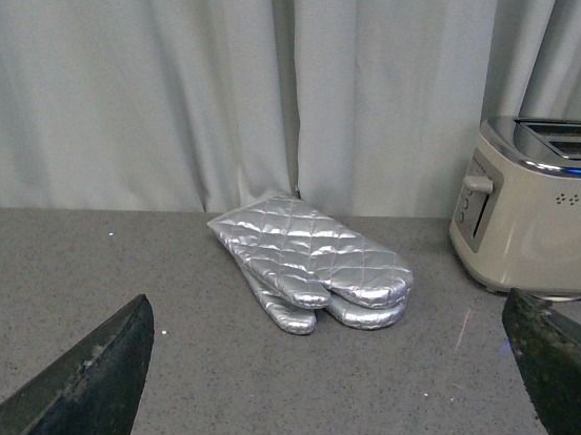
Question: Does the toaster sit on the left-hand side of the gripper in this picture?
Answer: No

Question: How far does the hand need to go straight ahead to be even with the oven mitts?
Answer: Around 358 millimeters

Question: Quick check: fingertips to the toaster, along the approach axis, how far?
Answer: Around 319 millimeters

